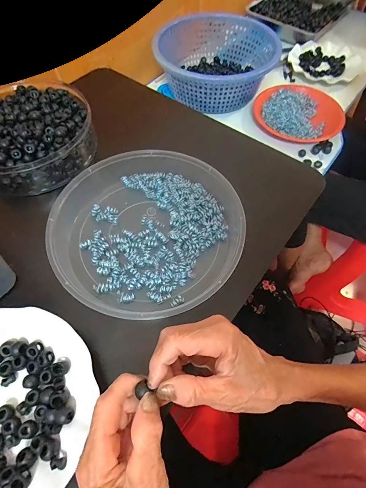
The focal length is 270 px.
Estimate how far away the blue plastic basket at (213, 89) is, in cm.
63.4
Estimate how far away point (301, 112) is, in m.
0.60
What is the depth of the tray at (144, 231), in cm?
35.0
